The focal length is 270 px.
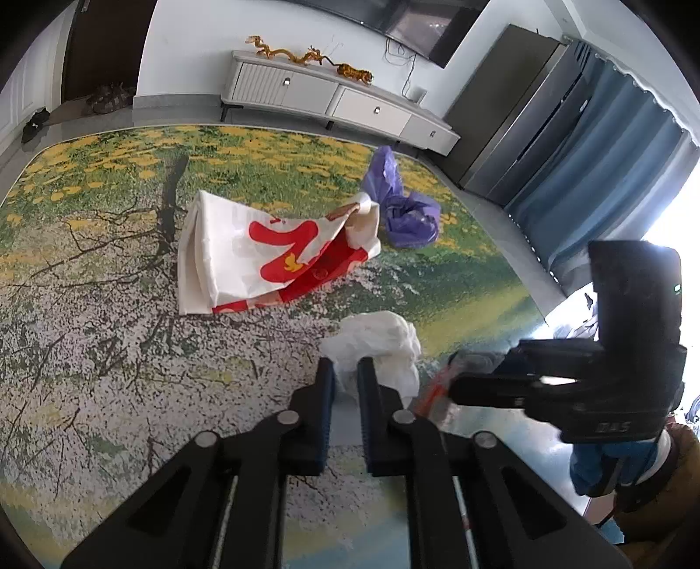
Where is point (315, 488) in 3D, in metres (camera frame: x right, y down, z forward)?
(-0.014, 0.086, 0.097)

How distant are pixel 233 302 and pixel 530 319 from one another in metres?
0.31

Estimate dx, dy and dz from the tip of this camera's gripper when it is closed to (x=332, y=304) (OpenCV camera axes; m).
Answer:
(-0.008, -0.029, 0.032)

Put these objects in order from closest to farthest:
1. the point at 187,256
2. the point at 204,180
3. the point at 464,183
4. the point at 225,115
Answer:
the point at 187,256 < the point at 204,180 < the point at 225,115 < the point at 464,183

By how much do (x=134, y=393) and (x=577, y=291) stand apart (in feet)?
9.48

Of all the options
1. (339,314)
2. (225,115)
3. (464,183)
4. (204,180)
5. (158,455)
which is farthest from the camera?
(464,183)

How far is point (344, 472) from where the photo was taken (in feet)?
0.35

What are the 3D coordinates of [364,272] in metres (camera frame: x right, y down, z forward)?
(0.013, -0.017, 0.190)

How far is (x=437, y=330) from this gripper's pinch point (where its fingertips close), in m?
0.09

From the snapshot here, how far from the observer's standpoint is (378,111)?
1452mm

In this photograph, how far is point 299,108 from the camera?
4.180 feet

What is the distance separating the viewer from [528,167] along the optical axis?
1929 mm

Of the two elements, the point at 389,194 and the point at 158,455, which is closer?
the point at 158,455

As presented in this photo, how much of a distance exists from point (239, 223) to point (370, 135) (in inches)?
81.05

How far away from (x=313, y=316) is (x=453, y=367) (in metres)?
0.09

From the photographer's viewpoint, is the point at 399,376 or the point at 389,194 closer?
the point at 399,376

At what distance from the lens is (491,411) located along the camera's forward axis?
0.16 meters

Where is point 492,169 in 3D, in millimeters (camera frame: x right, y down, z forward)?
(1243, -1070, 1857)

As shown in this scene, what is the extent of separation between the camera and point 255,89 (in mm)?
1068

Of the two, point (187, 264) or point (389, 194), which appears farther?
point (389, 194)

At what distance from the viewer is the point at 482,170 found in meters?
1.84

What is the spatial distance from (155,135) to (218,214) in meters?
0.20

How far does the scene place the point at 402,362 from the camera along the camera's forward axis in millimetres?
122

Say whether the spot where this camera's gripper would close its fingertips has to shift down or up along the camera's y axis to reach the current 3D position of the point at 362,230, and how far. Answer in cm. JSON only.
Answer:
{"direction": "up", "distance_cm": 7.4}

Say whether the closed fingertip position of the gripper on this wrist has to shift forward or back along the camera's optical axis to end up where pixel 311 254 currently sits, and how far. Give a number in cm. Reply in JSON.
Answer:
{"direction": "forward", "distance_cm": 2.0}

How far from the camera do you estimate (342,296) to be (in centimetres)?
16.9

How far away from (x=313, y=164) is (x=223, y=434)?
0.26 m
